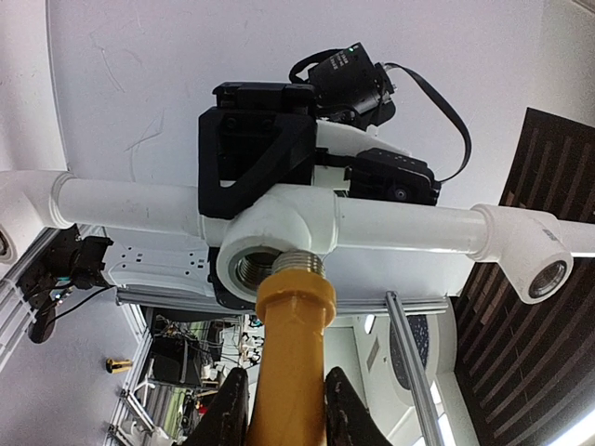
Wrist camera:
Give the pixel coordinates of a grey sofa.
I don't see a grey sofa.

Please give distance of the white tee fitting at <279, 228> from point <434, 268>. Answer in m.
around 0.721m

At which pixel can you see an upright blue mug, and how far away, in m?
I don't see an upright blue mug.

At which pixel can you see any brass-gold faucet, and how far away, in m?
<293, 344>, 0.084m

how far apart point <294, 164> and point <312, 123>
Answer in m.
around 0.027m

